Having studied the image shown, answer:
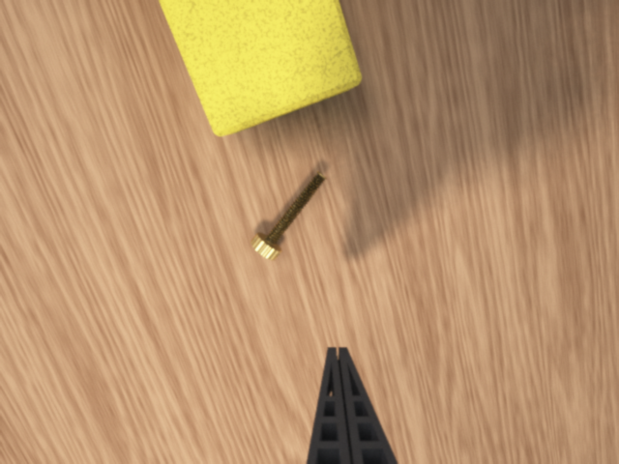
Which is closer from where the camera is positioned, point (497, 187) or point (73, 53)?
point (73, 53)

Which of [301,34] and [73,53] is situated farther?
[73,53]

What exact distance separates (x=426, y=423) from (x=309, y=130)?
0.570 ft

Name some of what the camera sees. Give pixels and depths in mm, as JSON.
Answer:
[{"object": "bolt", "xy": [270, 240], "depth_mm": 186}]

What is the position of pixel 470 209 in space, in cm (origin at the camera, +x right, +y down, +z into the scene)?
(7.8, -1.1, 19.6)

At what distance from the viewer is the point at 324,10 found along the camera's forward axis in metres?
0.139

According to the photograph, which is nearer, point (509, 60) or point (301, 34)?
point (301, 34)

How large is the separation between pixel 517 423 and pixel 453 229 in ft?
0.410

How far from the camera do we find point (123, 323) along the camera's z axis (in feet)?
0.672

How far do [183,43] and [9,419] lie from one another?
0.217 meters

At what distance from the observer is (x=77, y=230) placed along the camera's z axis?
7.54 inches

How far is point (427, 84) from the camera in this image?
0.591 feet

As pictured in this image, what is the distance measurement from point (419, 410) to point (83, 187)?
0.682ft

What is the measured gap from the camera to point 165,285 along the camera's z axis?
200 mm

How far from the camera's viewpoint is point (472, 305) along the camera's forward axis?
0.689 feet

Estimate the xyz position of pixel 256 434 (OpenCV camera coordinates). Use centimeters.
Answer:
(-2.9, 11.3, 22.6)

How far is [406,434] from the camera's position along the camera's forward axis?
23.0cm

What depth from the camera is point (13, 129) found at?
178 millimetres
